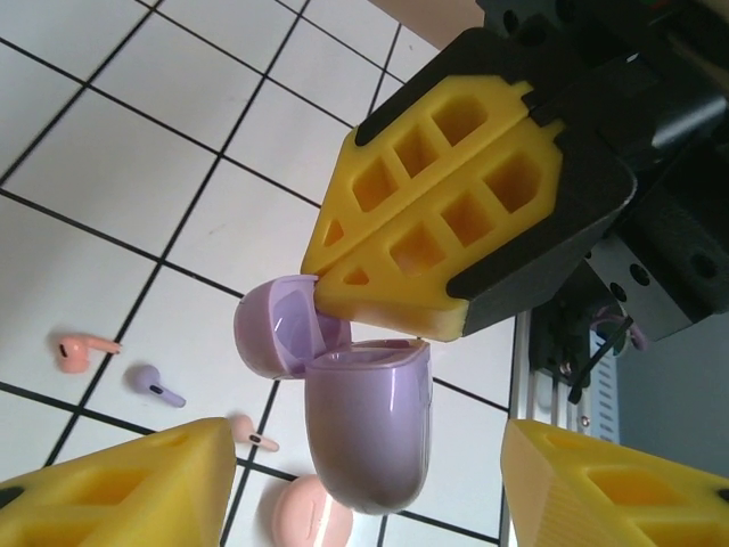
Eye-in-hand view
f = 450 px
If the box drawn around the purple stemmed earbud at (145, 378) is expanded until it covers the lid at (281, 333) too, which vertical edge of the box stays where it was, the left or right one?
left
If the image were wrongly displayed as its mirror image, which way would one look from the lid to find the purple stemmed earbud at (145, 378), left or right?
right
